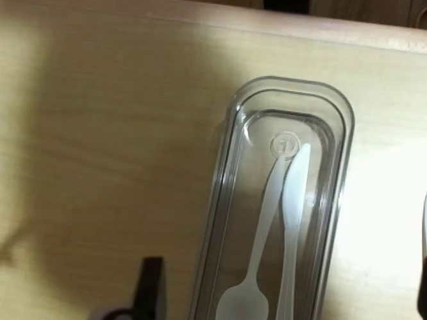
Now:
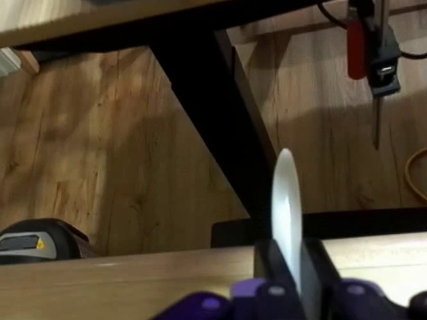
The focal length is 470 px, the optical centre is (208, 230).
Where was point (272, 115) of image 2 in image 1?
out of view
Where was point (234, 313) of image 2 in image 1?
on the gripper
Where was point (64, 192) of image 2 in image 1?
out of view
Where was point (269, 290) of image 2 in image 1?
on the gripper
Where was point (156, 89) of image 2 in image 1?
out of view
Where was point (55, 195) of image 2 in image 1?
out of view
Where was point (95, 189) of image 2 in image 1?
out of view
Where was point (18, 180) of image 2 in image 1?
out of view
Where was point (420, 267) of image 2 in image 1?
out of view
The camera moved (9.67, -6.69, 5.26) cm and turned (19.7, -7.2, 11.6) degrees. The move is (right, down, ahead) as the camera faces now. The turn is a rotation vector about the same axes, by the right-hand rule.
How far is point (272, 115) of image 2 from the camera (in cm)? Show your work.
Match in image 1: out of view, so can't triangulate
Depth ≈ 130.9 cm
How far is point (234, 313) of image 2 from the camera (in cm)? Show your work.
Match in image 1: it moves with the camera, so can't triangulate
Depth ≈ 12.5 cm
